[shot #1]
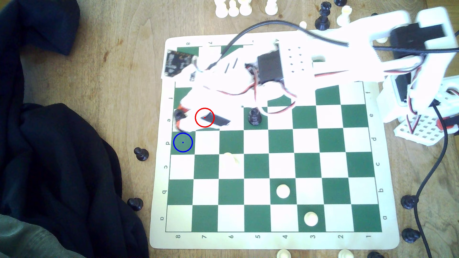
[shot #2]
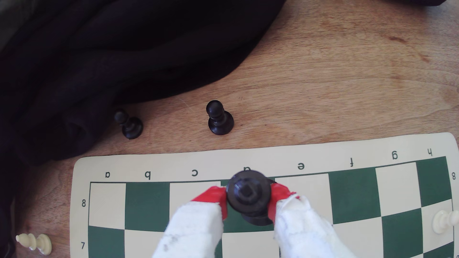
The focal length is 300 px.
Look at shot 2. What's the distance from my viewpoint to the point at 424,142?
19.4 centimeters
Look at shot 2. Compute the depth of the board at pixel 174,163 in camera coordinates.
21.1 centimeters
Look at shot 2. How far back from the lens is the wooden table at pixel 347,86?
22.2 centimeters
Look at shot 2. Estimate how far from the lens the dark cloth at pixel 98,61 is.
18.2 centimeters
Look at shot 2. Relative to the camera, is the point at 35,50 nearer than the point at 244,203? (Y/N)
N
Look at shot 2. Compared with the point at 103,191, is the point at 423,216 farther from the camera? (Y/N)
N
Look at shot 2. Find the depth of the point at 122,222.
19.7 centimeters
